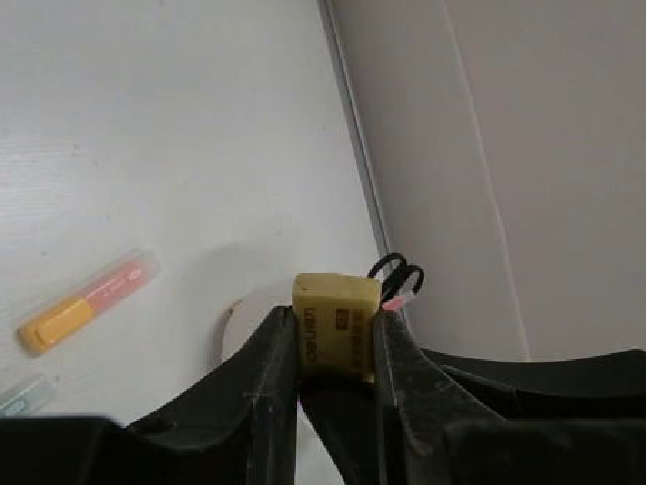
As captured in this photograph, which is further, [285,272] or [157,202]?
[285,272]

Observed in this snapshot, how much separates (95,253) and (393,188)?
46.0cm

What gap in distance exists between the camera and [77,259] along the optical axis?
435 millimetres

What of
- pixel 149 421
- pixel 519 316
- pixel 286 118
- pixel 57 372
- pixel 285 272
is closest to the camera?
pixel 149 421

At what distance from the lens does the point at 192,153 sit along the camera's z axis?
539 millimetres

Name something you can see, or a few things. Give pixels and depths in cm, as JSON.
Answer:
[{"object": "white cup", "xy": [235, 325], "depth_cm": 50.4}, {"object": "yellow block", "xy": [336, 322], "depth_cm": 13.8}, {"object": "orange marker", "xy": [90, 305], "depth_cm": 42.4}]

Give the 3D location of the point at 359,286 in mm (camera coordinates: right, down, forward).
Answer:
(9, 11, 142)

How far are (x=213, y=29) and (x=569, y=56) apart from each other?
1.313 ft

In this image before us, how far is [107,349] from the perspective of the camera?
17.32 inches

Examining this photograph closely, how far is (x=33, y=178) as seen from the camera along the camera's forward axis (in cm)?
42.2

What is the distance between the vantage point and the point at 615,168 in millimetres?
622

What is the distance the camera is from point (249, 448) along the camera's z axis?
0.081 meters

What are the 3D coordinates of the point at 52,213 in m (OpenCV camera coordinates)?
(-0.199, -0.021, 0.427)

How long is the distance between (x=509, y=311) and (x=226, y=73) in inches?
18.03

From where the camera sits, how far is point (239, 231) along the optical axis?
566 mm

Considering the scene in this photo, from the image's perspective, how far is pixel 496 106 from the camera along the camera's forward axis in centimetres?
69.5

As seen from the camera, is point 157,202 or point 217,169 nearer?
point 157,202

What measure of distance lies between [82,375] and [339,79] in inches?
20.30
